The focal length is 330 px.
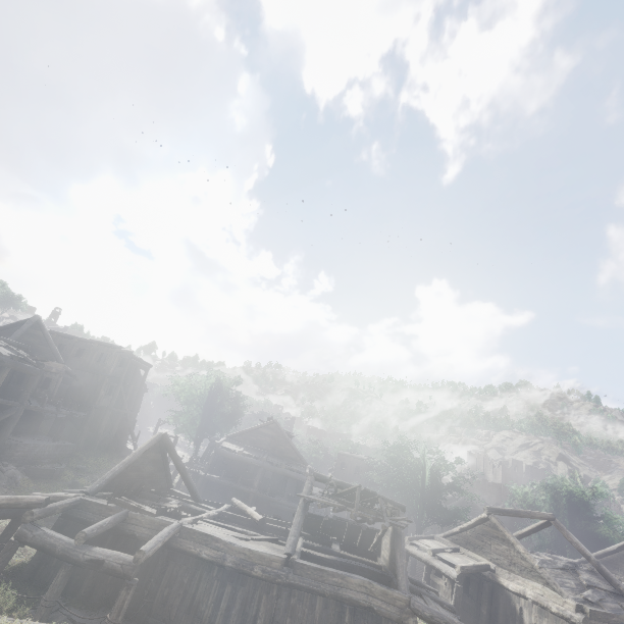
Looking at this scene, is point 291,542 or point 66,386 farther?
point 66,386

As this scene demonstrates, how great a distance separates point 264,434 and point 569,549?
1273 inches

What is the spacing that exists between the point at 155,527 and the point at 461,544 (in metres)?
18.5

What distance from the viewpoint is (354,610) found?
1157 cm

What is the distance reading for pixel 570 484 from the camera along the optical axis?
3387 cm

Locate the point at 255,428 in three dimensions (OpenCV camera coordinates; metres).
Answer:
(-5.71, 11.93, 32.65)

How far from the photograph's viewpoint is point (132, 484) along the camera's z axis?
1458 centimetres

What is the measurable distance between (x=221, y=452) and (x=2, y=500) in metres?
18.8

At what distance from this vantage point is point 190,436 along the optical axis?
4070 cm

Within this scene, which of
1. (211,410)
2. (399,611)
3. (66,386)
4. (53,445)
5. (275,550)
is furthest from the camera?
(211,410)

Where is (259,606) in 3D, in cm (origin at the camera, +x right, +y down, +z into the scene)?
(-191, 1077, 1168)

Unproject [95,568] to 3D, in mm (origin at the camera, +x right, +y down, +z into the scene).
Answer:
(-7168, 8535, 10615)

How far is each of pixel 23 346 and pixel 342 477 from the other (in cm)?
3305

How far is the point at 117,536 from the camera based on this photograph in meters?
12.8

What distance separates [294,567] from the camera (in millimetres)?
12232

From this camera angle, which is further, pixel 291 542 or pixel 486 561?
pixel 486 561

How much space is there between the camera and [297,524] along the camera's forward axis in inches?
563

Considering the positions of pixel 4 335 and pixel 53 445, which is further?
pixel 4 335

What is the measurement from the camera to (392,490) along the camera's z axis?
1394 inches

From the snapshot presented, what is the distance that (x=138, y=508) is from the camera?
13363mm

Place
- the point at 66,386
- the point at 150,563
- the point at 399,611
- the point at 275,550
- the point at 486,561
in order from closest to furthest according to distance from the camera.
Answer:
the point at 399,611
the point at 150,563
the point at 275,550
the point at 486,561
the point at 66,386

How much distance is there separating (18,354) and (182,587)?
17.5m

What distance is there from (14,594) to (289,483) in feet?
119
